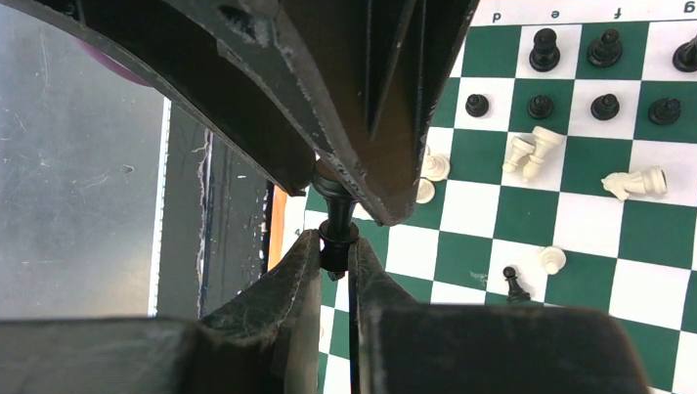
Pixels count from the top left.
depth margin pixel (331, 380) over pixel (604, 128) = 7 cm
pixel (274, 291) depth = 9 cm
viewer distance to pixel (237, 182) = 38 cm
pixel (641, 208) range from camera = 25 cm
